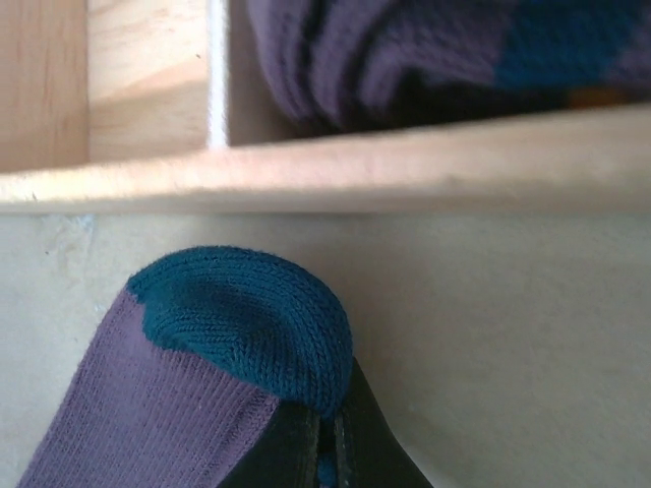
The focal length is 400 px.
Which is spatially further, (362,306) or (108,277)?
(108,277)

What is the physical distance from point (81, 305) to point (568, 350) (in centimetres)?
16.4

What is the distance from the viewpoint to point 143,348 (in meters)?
0.10

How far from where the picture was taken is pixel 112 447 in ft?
0.32

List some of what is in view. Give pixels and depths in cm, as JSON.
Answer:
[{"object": "tray", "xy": [326, 178], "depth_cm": 4.3}]

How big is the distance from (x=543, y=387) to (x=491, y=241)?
0.100ft

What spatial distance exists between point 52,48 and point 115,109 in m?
0.03

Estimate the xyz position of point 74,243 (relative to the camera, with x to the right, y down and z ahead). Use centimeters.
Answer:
(-9.9, 0.1, 15.9)

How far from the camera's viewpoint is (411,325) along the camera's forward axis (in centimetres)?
9.1

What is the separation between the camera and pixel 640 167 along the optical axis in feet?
0.10

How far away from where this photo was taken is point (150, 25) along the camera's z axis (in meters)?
0.13

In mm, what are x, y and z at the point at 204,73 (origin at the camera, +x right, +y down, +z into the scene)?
(-34, -49, 115)

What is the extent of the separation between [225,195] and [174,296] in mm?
40

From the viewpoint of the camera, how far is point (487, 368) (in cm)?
8.3

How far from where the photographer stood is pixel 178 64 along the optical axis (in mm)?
121

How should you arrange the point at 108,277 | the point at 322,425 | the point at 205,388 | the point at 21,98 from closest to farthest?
1. the point at 322,425
2. the point at 205,388
3. the point at 21,98
4. the point at 108,277

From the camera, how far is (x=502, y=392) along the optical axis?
0.08 metres

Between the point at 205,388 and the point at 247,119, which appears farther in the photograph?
the point at 205,388
